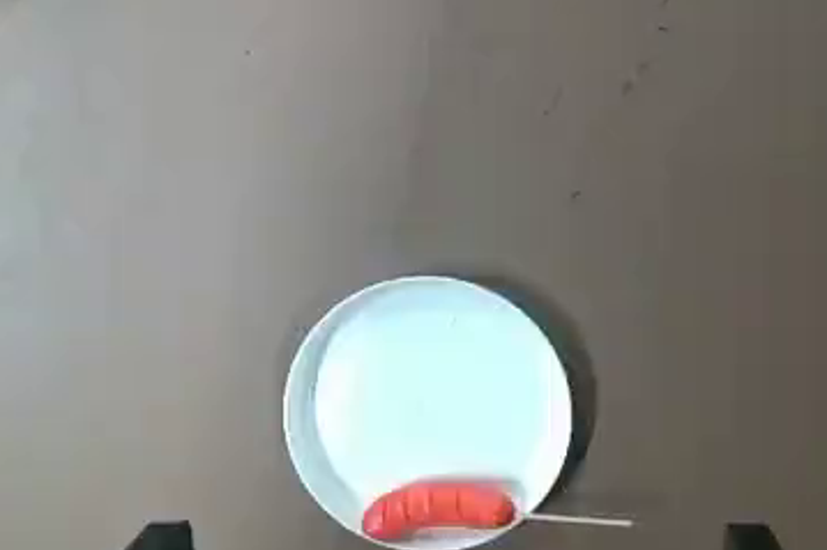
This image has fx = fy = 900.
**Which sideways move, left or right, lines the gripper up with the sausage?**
Left.

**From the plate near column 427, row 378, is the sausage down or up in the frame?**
Down.

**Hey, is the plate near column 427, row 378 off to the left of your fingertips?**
Yep.

